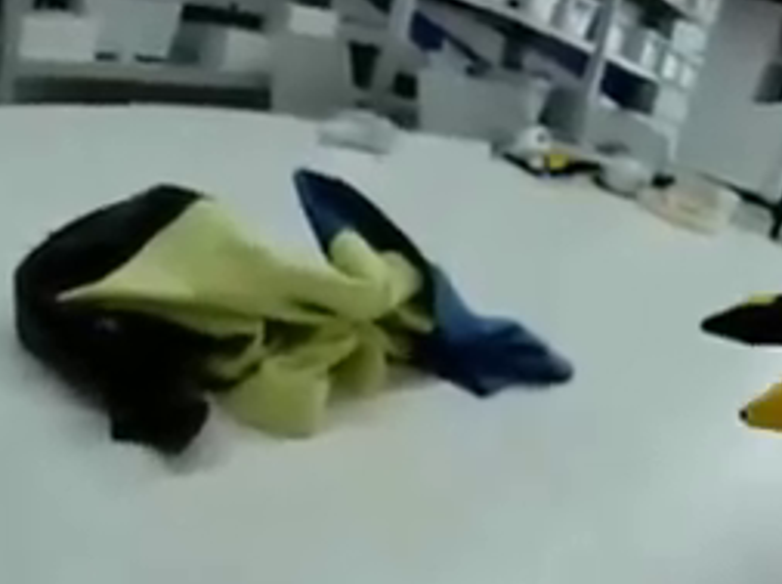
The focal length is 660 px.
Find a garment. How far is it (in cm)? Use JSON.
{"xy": [156, 304], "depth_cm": 31.3}
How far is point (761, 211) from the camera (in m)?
1.80
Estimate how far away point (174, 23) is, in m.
2.20
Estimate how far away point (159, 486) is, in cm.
26.7
